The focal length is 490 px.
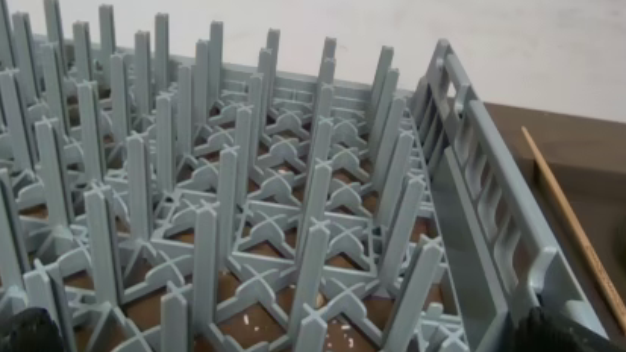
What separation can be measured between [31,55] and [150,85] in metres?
0.110

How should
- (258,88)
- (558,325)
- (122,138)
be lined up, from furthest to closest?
1. (258,88)
2. (122,138)
3. (558,325)

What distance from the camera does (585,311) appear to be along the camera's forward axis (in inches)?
7.96

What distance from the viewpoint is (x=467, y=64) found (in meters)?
0.590

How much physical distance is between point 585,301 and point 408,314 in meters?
0.081

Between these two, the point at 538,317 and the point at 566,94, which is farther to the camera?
the point at 566,94

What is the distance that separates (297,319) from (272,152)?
18.2 centimetres

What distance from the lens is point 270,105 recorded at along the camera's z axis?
489 mm

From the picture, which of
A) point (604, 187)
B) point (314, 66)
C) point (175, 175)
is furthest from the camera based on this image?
point (314, 66)

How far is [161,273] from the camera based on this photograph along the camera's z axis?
28.8 cm

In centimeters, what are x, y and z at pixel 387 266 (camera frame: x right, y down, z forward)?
(4.6, 5.7, 31.6)

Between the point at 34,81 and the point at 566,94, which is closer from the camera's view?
the point at 34,81

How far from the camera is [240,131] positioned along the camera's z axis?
323 mm

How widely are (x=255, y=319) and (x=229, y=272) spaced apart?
0.120 feet

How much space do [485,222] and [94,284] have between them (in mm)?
226

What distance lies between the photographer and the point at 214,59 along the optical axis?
455 millimetres

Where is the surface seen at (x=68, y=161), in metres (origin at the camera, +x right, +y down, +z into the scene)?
(-0.183, -0.011, 0.356)

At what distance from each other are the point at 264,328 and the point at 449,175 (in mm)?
179

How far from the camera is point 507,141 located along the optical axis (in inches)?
21.19

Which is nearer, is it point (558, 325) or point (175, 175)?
point (558, 325)

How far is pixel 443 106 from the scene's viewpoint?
42.3cm

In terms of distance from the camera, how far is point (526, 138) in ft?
1.799

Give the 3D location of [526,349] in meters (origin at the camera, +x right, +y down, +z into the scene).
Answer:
(0.040, 0.033, 0.096)
